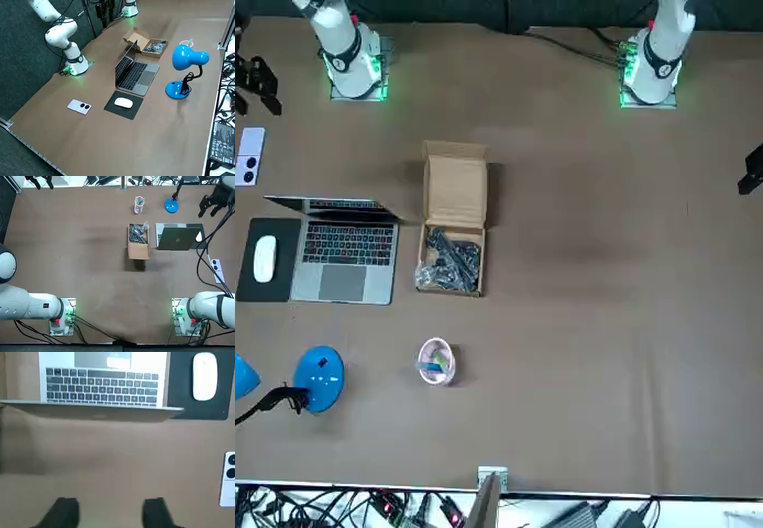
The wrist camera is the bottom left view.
What gripper opening do I need for the white mouse at column 204, row 375? about 0.058 metres
Now find how far the white mouse at column 204, row 375 is from the laptop at column 102, row 368. about 0.247 metres
